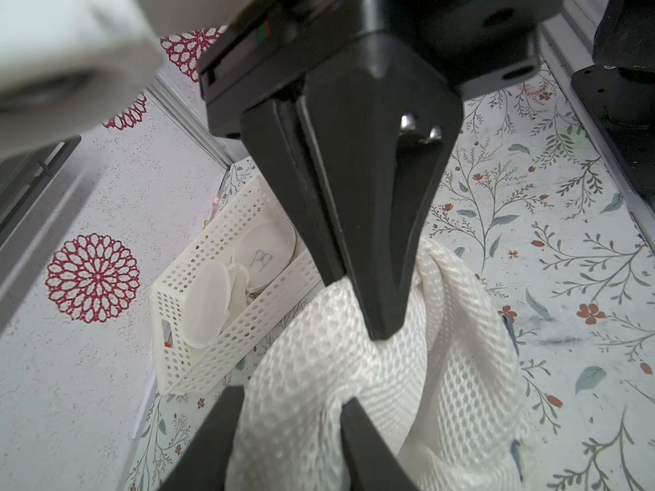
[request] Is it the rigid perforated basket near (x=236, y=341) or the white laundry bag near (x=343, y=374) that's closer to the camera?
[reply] the white laundry bag
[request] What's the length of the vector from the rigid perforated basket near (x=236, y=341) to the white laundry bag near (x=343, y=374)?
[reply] ~39.4 cm
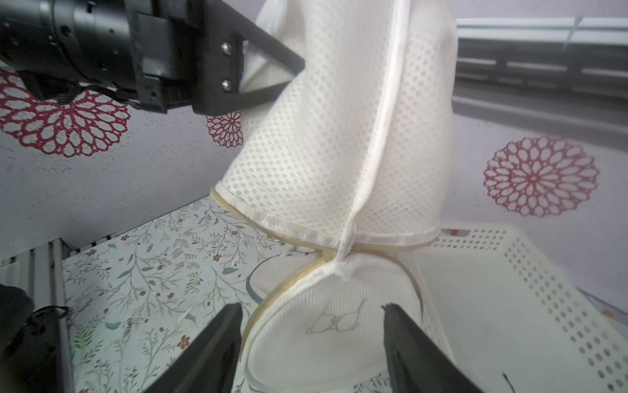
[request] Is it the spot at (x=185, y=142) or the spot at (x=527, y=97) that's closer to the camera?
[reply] the spot at (x=527, y=97)
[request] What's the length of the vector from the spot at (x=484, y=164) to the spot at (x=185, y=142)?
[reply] ~81.0 cm
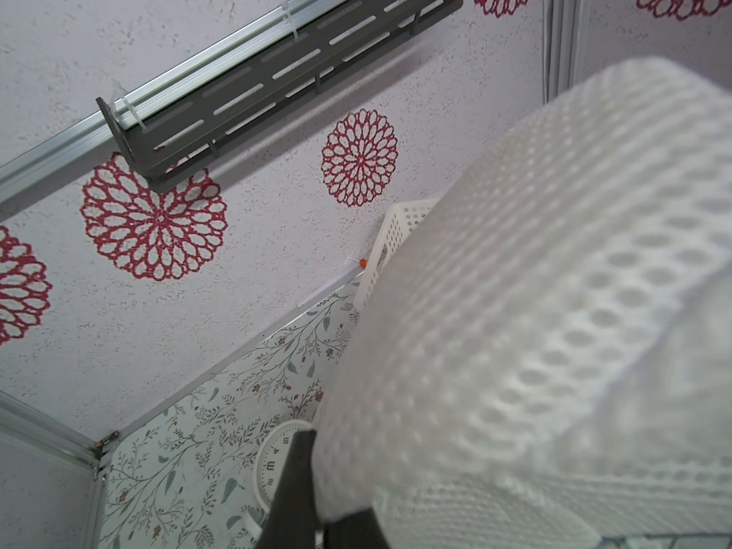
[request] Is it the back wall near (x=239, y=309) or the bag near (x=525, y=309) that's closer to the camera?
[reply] the bag
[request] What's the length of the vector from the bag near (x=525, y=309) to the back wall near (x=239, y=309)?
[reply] ~62.2 cm
